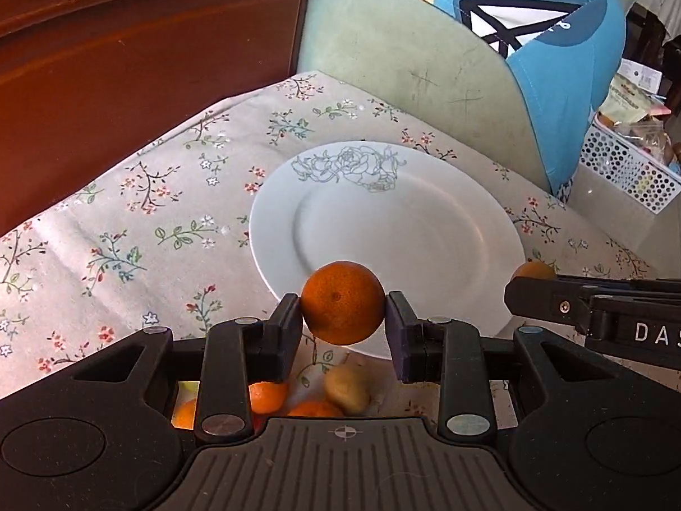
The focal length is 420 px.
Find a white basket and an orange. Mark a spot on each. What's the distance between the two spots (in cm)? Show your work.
White basket: pixel (609, 155), depth: about 107.4 cm
Orange: pixel (344, 299), depth: about 14.1 cm
Difference across the image: about 80.6 cm
Depth difference = 107.4 - 14.1 = 93.3 cm
Distance = sqrt(difference across the image^2 + depth difference^2) = sqrt(80.6^2 + 93.3^2) = 123.3 cm
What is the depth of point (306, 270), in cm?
26.6
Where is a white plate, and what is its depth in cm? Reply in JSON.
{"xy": [394, 210], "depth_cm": 32.7}
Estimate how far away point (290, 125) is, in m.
0.39
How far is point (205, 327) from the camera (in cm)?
23.1
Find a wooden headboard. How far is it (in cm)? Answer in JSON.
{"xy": [38, 68], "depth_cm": 21.1}
